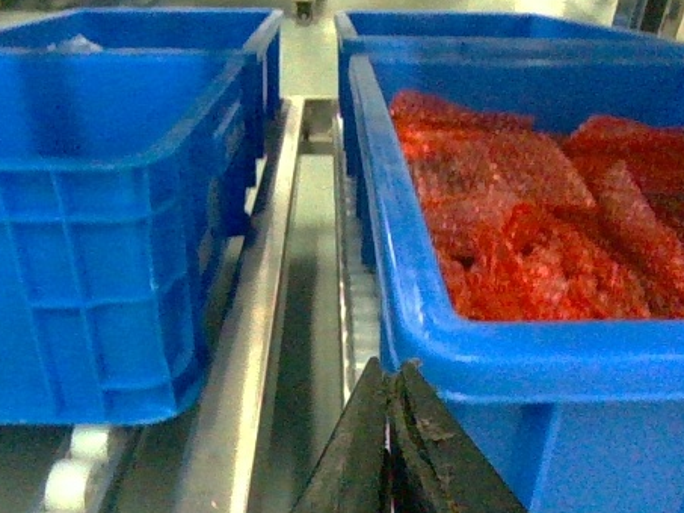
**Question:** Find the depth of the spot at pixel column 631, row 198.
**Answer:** roughly 451 mm

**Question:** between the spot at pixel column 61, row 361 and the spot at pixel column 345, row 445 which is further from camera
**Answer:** the spot at pixel column 61, row 361

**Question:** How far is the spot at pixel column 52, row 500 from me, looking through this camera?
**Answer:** roughly 319 mm

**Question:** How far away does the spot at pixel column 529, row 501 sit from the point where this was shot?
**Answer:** roughly 189 mm

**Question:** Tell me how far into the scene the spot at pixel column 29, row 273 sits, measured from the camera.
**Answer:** roughly 301 mm

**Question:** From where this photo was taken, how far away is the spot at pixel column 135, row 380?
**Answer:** roughly 338 mm

